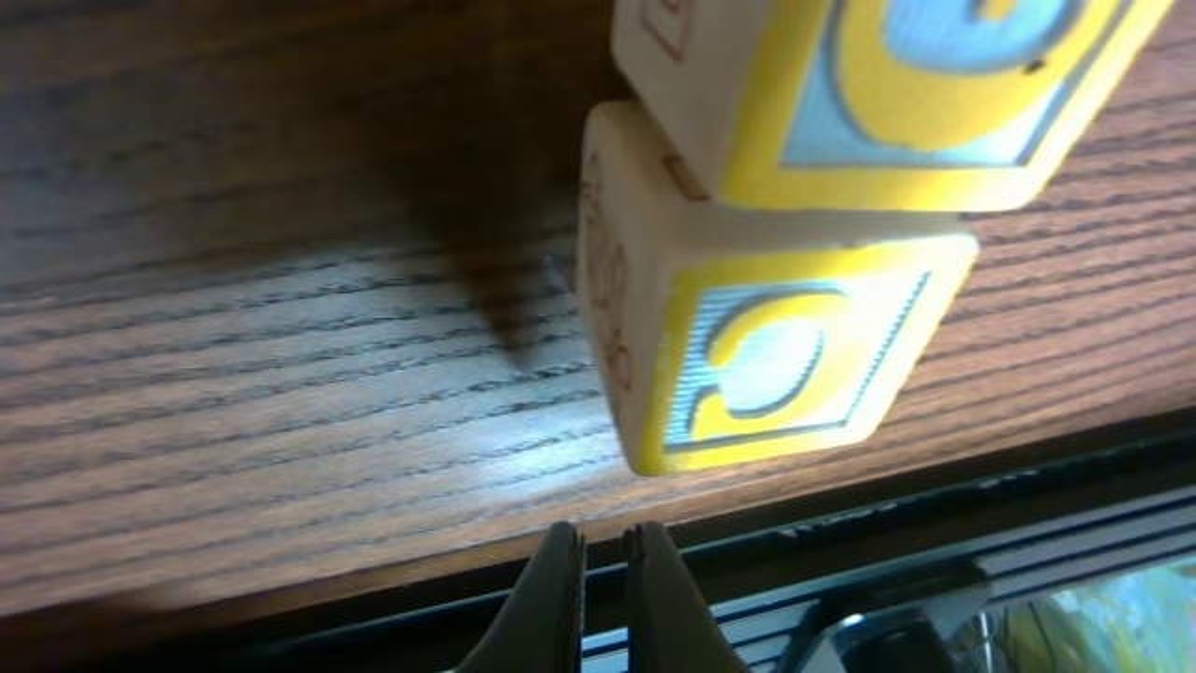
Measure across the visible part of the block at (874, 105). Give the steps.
Actual size ≈ 3.4 cm
Edges: (647, 105), (1099, 105)
Apparent size = 1099 - 647 = 452 px
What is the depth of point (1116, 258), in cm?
10.7
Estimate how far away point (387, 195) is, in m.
0.069
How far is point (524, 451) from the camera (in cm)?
10.7
